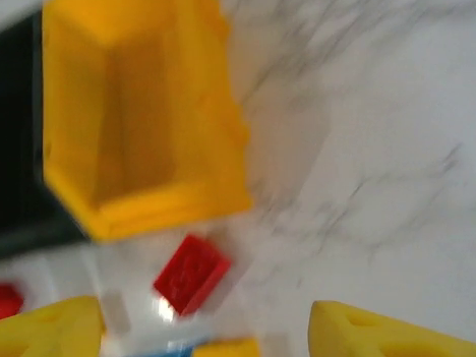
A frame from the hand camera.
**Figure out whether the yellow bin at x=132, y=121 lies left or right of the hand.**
Left

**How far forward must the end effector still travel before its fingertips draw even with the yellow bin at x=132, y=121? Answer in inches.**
9.8in

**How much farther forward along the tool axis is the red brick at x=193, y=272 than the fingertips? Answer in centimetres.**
14.0cm

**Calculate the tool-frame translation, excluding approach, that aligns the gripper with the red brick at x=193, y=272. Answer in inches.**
Left: 0.3in, then down: 4.0in

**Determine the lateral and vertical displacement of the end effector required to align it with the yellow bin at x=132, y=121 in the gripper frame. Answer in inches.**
Left: 2.4in, then down: 1.4in

